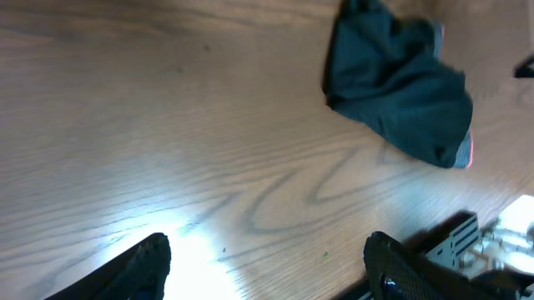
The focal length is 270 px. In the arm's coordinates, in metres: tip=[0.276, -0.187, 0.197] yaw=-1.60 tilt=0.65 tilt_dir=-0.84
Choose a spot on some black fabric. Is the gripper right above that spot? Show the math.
Black fabric: pixel (392, 88)
Spot straight below the gripper: (169, 178)
Offset right in the picture ~ 0.280 m
Offset up in the picture ~ 0.114 m
Picture right, in the arm's axes = (cos(yaw), sin(yaw)) = (cos(-1.60), sin(-1.60)) = (-0.029, -1.000)
Picture up, in the arm's axes = (-sin(yaw), cos(yaw)) = (1.000, -0.029)
Move = offset right * picture right + offset up * picture up = 0.280 * (-0.029, -1.000) + 0.114 * (1.000, -0.029) = (0.106, -0.283) m
Target = tip + move = (0.276, -0.187) + (0.106, -0.283) = (0.382, -0.470) m
Length of the move = sqrt(0.106**2 + (-0.283)**2) = 0.302 m
Lined up (within 0.02 m)? 0.302 >= 0.02, so no
